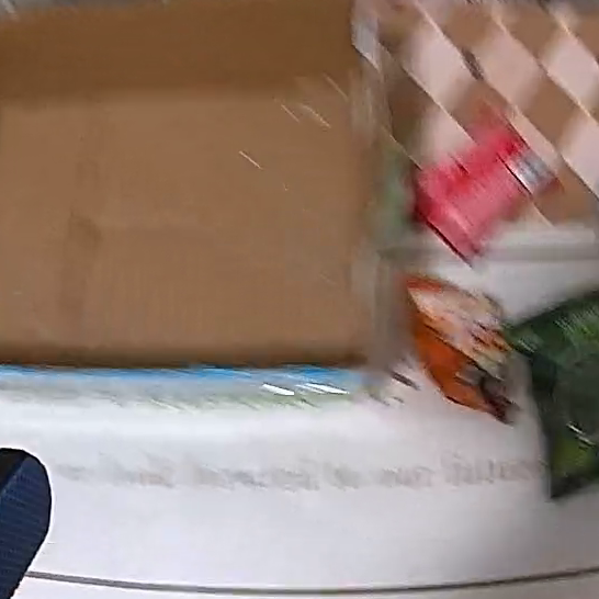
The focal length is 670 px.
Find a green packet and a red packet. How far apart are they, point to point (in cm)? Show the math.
Green packet: at (585, 417), depth ≈ 38.3 cm
Red packet: at (475, 189), depth ≈ 43.6 cm
Gap across the image ≈ 15.5 cm
Depth gap = 43.6 − 38.3 = 5.3 cm
Total distance = √(gap across the image² + depth gap²) = √(15.5² + 5.3²) = 16.4 cm
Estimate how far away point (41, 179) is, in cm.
46.9
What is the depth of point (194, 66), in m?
0.463
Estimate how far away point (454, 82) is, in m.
0.496
